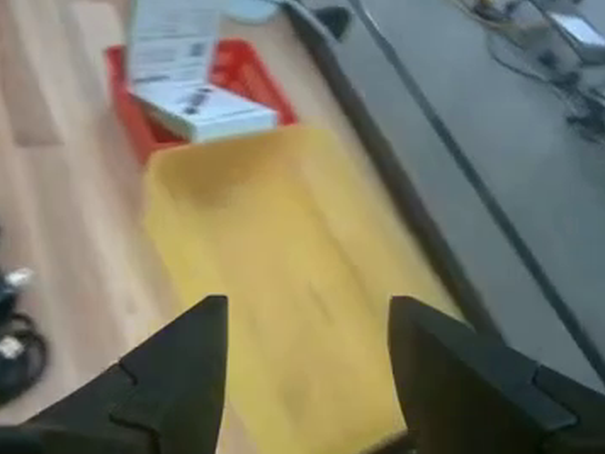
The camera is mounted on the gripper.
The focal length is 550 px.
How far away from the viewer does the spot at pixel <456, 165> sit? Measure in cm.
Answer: Depth: 223.4 centimeters.
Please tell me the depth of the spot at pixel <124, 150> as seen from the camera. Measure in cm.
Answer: It's about 47.8 centimeters away.
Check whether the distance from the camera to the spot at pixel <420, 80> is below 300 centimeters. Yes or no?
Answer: yes
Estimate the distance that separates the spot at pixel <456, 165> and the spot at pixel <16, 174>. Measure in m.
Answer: The distance is about 2.007 meters.
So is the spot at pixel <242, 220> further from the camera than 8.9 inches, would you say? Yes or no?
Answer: yes
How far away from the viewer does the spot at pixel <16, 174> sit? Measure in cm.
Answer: The camera is 41.9 centimeters from the spot at pixel <16, 174>.
